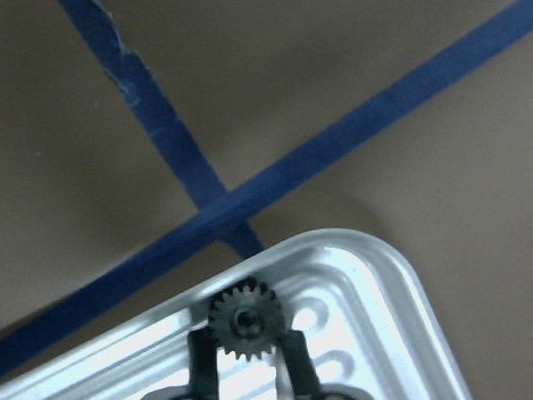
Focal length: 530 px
[INFO] distance camera to the gear: 15 centimeters
[INFO] the gear width across: 2 centimeters
